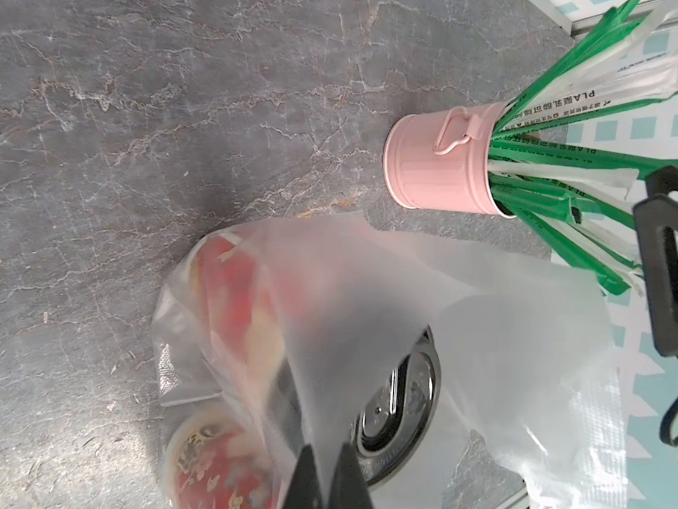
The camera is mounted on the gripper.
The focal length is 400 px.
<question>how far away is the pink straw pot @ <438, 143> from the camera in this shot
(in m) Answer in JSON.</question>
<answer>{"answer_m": 0.353}</answer>
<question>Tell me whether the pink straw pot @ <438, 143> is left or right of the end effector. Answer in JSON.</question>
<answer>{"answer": "right"}</answer>
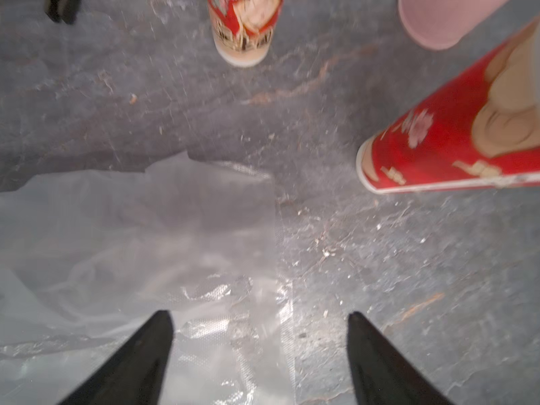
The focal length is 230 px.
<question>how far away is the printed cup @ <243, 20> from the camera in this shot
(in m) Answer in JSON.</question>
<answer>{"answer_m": 0.171}</answer>
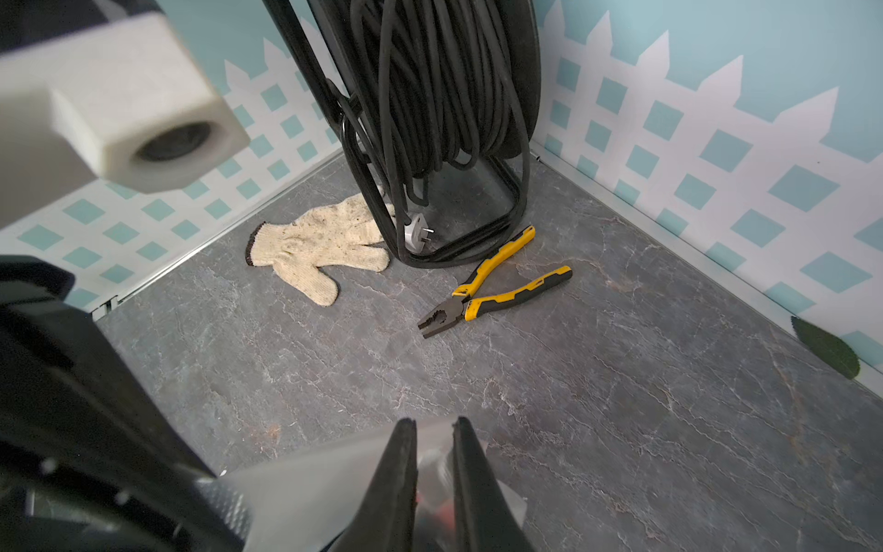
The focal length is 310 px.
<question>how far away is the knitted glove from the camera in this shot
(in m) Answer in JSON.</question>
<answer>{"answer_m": 0.427}</answer>
